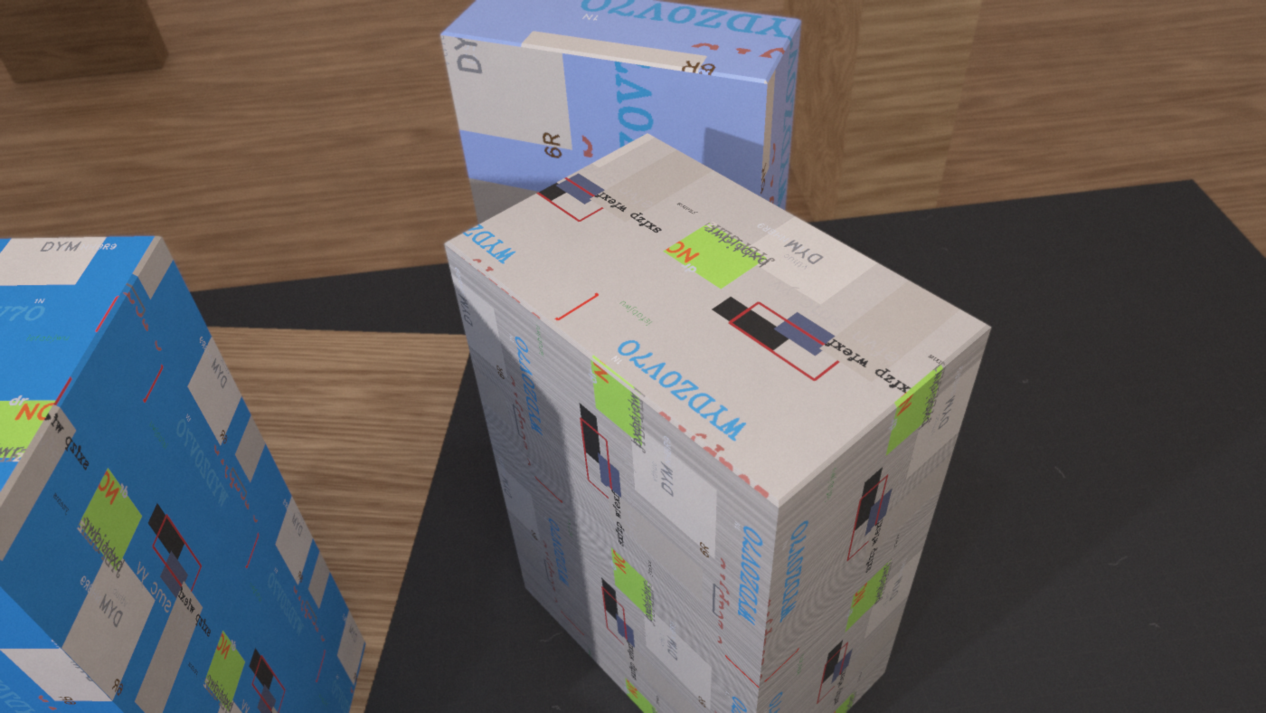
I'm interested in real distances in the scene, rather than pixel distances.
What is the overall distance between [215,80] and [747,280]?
201.9 centimetres

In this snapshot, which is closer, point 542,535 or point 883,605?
point 883,605

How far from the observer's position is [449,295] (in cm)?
45.1

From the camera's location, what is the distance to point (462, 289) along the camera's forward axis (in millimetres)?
234

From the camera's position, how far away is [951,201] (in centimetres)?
155.6

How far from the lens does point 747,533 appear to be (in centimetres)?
18.4

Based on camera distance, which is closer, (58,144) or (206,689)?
(206,689)

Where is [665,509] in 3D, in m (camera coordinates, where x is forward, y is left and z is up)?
(0.208, -0.007, -0.033)

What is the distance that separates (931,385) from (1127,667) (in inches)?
7.06

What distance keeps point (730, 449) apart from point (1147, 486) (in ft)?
0.826

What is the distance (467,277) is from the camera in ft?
0.744

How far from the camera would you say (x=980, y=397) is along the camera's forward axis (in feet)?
1.284

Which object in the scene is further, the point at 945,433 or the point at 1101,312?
the point at 1101,312

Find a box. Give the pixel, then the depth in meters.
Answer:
(711, 430), 0.182 meters

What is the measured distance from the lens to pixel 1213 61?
182.5 cm

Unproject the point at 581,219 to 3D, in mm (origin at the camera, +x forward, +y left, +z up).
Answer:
(230, 12, 33)

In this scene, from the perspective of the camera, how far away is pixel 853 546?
213 millimetres

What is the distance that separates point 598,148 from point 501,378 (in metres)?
0.087
